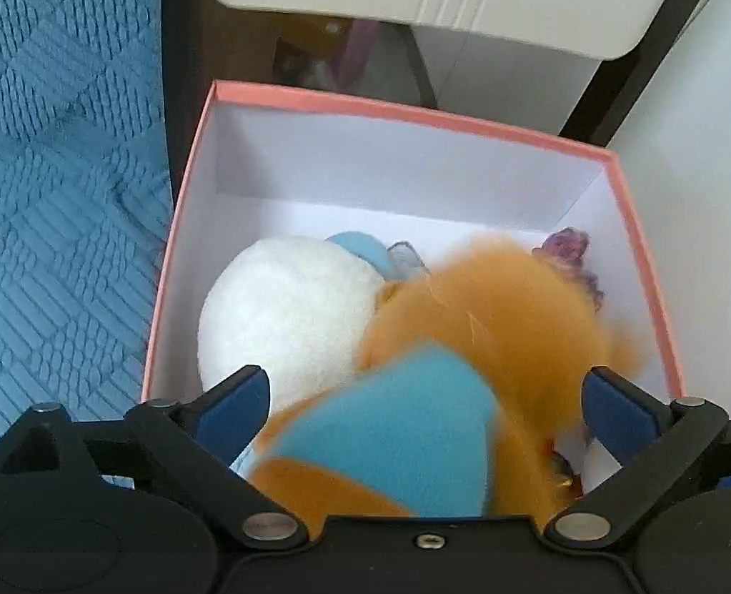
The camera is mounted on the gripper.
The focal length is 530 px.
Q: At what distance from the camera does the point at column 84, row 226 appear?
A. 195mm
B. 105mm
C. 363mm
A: C.
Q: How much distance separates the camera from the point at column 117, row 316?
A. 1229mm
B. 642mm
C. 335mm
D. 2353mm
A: C.
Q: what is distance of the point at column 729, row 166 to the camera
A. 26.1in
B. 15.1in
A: B.
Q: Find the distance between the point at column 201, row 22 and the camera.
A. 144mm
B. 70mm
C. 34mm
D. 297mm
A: D.
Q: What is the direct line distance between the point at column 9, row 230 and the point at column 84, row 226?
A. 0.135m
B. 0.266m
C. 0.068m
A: C.
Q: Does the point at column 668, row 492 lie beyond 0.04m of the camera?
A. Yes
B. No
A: A.
